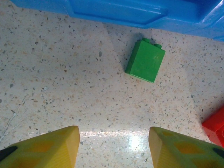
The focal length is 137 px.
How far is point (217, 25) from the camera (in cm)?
11.3
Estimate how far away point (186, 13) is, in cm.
10.3
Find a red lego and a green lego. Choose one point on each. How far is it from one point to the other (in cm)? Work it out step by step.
Red lego: at (215, 126), depth ≈ 17.6 cm
Green lego: at (145, 60), depth ≈ 14.6 cm
Difference in the image plane ≈ 12.8 cm
Depth difference = 17.6 − 14.6 = 3.0 cm
Total distance = √(difference in the image plane² + depth difference²) = √(12.8² + 3.0²) = 13.1 cm
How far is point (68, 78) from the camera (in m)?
0.146
